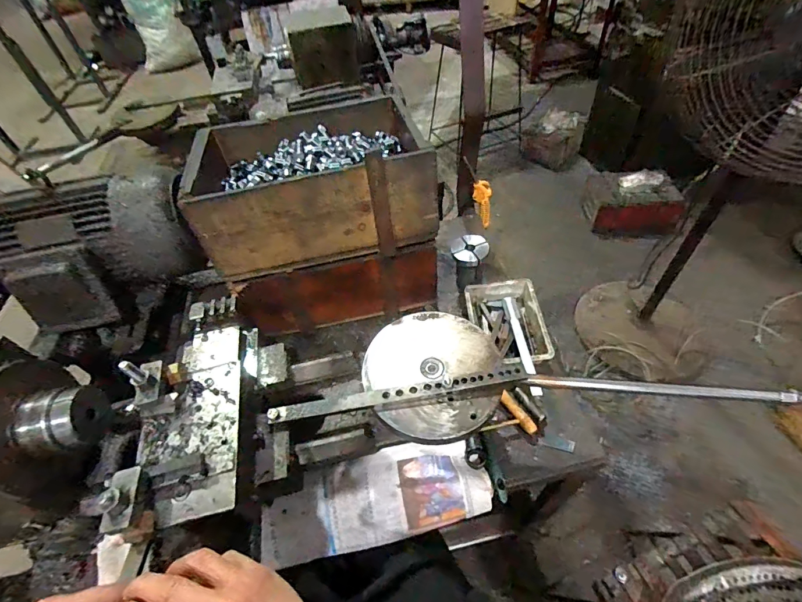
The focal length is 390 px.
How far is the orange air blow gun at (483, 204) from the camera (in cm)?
94.2
